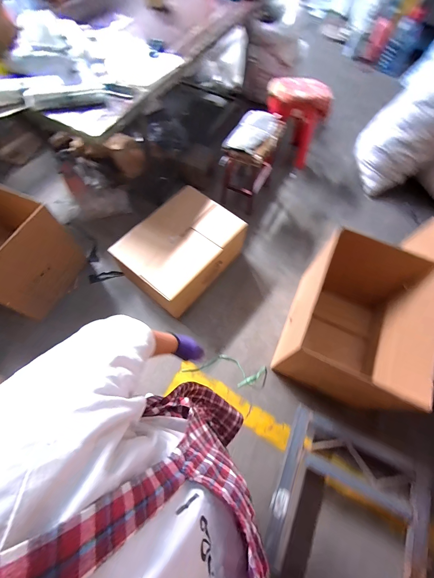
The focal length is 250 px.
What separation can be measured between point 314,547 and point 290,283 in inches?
49.82

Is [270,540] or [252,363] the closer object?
[270,540]

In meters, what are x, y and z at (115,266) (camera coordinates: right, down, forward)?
(-0.663, -0.144, 1.629)

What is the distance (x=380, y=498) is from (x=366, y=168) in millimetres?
2203

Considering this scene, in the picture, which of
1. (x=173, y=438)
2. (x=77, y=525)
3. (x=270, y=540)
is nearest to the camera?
(x=77, y=525)

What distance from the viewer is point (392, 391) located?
105.1 centimetres

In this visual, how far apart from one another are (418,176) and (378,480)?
225.7 cm

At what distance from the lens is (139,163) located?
1840mm

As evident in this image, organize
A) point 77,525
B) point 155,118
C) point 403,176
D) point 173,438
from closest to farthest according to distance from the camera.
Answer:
1. point 77,525
2. point 173,438
3. point 403,176
4. point 155,118

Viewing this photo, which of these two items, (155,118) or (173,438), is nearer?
(173,438)

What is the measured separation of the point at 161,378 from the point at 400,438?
1174 mm

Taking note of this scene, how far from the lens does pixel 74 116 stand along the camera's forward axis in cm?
121.0

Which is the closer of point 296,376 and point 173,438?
point 173,438

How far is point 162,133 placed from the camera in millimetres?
2238

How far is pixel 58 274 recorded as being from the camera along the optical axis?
56.89 inches

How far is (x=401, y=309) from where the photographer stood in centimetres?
124.9

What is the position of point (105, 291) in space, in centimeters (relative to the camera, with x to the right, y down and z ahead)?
(-63.1, 1.6, 140.6)

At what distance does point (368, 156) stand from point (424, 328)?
1.705 metres

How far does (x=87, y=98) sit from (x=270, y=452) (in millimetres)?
1910

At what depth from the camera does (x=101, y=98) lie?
1.197m

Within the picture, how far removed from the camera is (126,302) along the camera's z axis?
170.5cm

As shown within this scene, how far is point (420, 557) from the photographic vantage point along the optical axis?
37.79 inches

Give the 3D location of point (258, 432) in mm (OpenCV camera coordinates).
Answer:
(208, 717, 1242)
